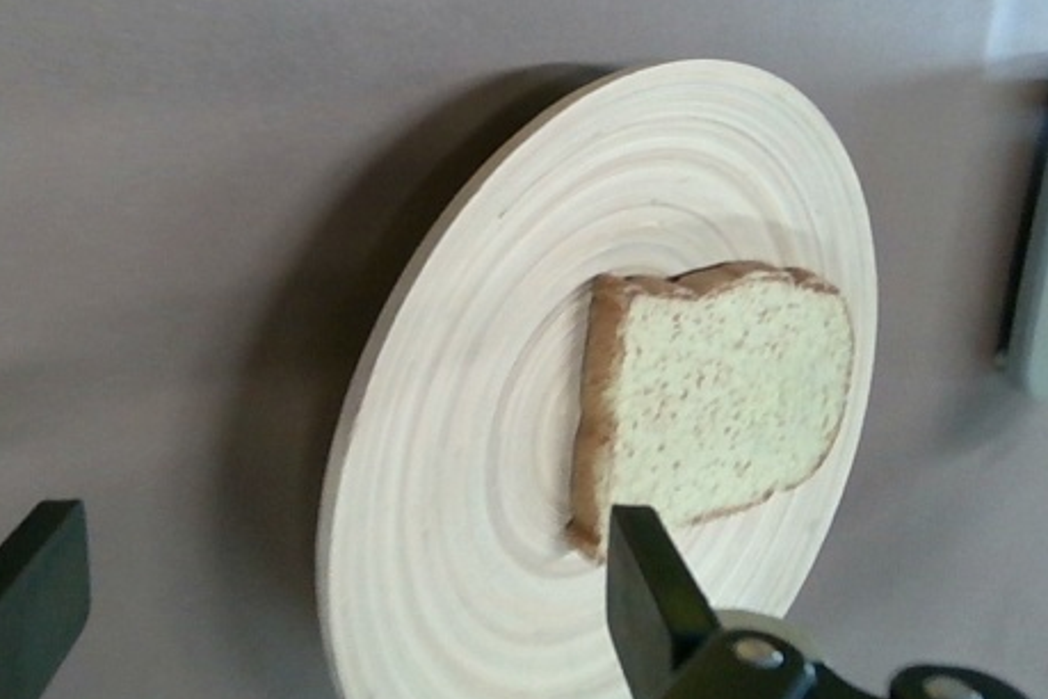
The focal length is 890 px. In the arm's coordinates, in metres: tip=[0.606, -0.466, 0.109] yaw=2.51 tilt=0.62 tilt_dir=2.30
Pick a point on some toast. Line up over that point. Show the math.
Toast: at (729, 398)
Spot straight below the gripper: (139, 373)
Gap right in the picture ≈ 0.233 m
Gap up in the picture ≈ -0.058 m
Picture right, in the arm's axes = (cos(yaw), sin(yaw)) = (cos(2.51), sin(2.51)) = (-0.807, 0.590)
Picture up, in the arm's axes = (-sin(yaw), cos(yaw)) = (-0.590, -0.807)
Move = gap right × picture right + gap up × picture up = 0.233 × (-0.807, 0.590) + (-0.058) × (-0.590, -0.807) = (-0.154, 0.184) m
Goal = tip + move = (0.606, -0.466) + (-0.154, 0.184) = (0.452, -0.282) m
Distance to move = √((-0.154)² + 0.184²) = 0.240 m
Already lined up (within 0.02 m)? 0.240 ≥ 0.02, so no
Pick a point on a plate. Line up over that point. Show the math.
Plate: at (569, 350)
Spot straight below the gripper: (139, 373)
Gap right in the picture ≈ 0.164 m
Gap up in the picture ≈ -0.028 m (measured parallel to the ground, though from here the point appears above the landing spot)
Picture right, in the arm's axes = (cos(yaw), sin(yaw)) = (cos(2.51), sin(2.51)) = (-0.807, 0.590)
Picture up, in the arm's axes = (-sin(yaw), cos(yaw)) = (-0.590, -0.807)
Move = gap right × picture right + gap up × picture up = 0.164 × (-0.807, 0.590) + (-0.028) × (-0.590, -0.807) = (-0.116, 0.119) m
Goal = tip + move = (0.606, -0.466) + (-0.116, 0.119) = (0.490, -0.347) m
Distance to move = √((-0.116)² + 0.119²) = 0.166 m
Already lined up (within 0.02 m)? 0.166 ≥ 0.02, so no
